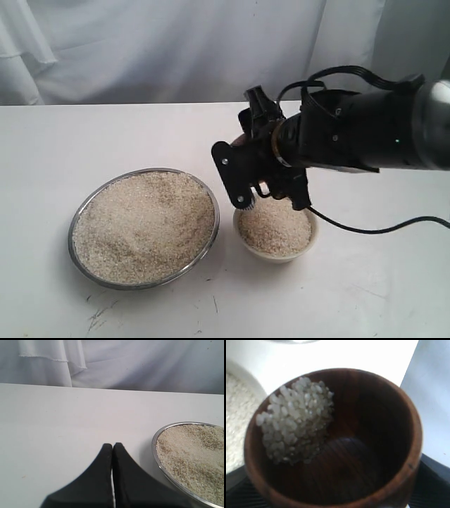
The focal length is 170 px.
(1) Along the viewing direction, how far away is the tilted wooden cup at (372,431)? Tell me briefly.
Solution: The camera sees the tilted wooden cup at (372,431) at a depth of 0.122 m.
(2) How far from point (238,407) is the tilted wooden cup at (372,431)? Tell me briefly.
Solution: Measured in 3D, the distance from the tilted wooden cup at (372,431) to point (238,407) is 0.106 m.
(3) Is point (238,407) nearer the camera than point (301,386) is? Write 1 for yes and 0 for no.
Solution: 0
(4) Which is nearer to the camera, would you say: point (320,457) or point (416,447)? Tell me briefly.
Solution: For point (320,457) versus point (416,447), closer to the camera is point (416,447).
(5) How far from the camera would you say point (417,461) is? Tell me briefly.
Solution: The estimated depth of point (417,461) from the camera is 0.067 m.
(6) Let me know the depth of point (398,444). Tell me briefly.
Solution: Relative to the camera, point (398,444) sits at a depth of 0.100 m.
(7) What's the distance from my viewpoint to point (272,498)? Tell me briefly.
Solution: In this image, the depth of point (272,498) is roughly 0.061 m.
